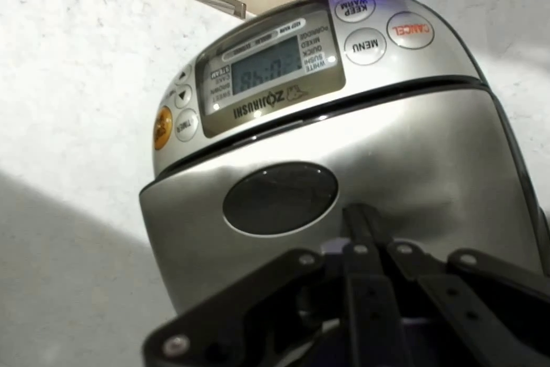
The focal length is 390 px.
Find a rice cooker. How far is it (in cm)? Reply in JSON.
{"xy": [331, 111], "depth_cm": 19.0}
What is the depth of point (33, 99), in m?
0.455
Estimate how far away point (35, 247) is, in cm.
53.3
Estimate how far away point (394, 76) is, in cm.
18.4
